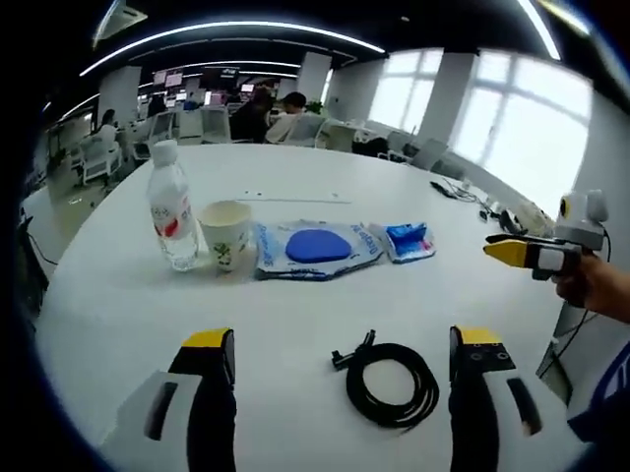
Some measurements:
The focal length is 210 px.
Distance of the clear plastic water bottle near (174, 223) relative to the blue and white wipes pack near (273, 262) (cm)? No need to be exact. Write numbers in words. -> fifteen centimetres
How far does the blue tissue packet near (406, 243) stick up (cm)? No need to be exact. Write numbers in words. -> three centimetres
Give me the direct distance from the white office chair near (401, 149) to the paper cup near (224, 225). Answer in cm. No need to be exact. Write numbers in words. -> two hundred eighty-five centimetres
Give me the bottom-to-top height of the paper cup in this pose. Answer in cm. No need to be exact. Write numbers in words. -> eight centimetres
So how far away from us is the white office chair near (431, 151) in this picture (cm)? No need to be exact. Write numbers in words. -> one hundred eighty-one centimetres
